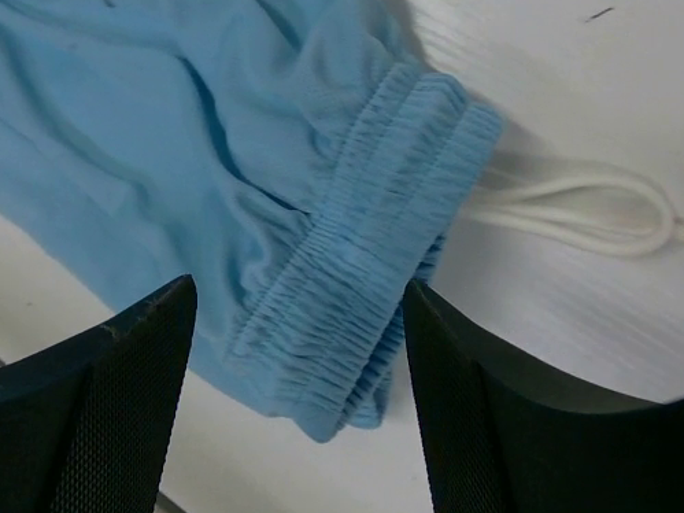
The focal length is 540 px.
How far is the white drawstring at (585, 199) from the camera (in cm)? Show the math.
Real size ≈ 3.4 cm
Edges: (573, 245), (595, 163)
Size in pixels = √((595 − 573)² + (245 − 163)²) = 85 px
Distance from the camera = focal length × real size ÷ size in pixels = 540 × 3.4 ÷ 85 = 21.6 cm
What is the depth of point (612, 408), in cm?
6.2
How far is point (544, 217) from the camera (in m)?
0.23
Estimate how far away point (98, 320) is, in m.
0.32
